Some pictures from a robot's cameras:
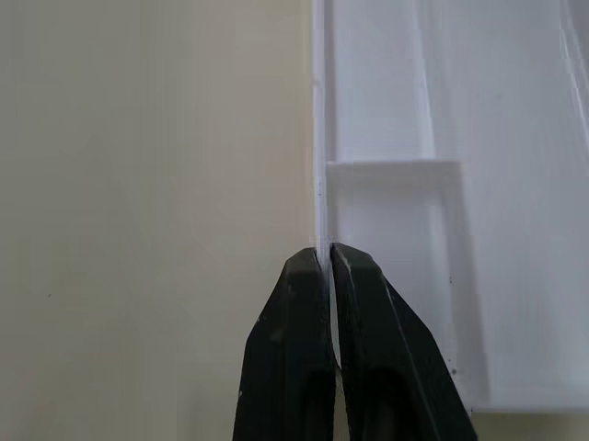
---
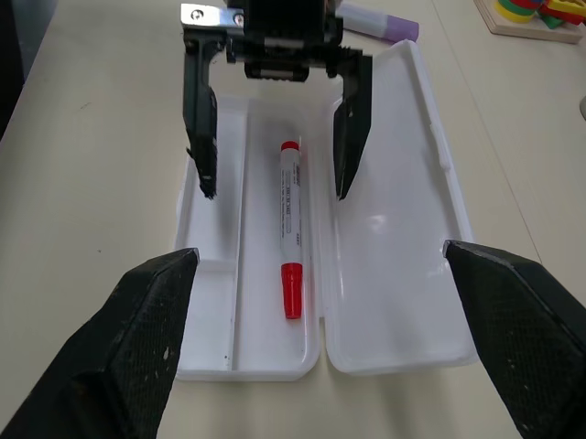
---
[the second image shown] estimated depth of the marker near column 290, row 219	243 mm
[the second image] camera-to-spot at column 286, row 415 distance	201 mm
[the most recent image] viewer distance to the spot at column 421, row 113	203 mm
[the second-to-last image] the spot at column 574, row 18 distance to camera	130 mm
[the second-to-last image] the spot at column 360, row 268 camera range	78 mm
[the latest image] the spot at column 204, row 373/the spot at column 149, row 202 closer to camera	The spot at column 204, row 373
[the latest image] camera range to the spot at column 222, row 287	225 mm
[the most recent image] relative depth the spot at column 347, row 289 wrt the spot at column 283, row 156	-56 mm
